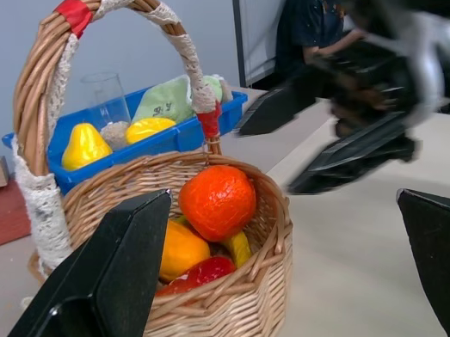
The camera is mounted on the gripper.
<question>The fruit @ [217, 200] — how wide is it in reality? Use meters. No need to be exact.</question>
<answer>0.06m.</answer>
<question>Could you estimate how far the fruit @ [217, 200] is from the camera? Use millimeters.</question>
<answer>299mm.</answer>
